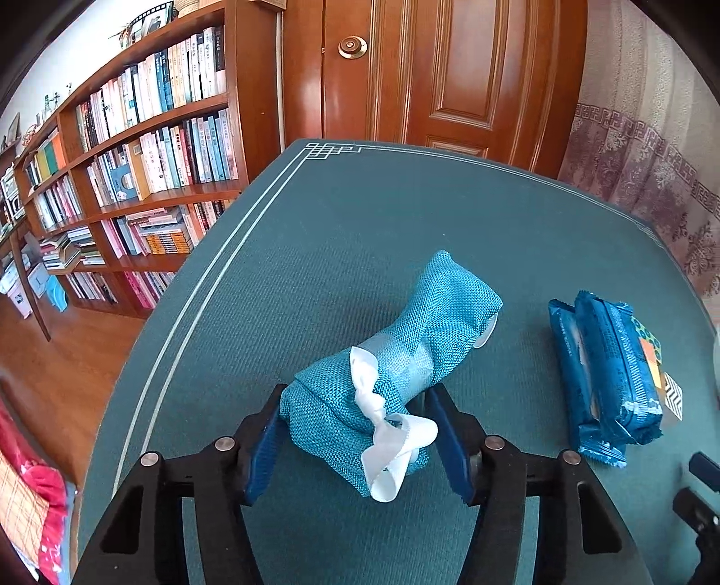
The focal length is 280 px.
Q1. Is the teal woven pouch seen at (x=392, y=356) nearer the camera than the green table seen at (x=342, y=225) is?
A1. Yes.

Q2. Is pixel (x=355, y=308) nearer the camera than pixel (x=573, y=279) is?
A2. Yes.

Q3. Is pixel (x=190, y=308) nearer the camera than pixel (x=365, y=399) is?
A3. No.

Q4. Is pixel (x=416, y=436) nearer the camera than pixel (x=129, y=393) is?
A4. Yes.

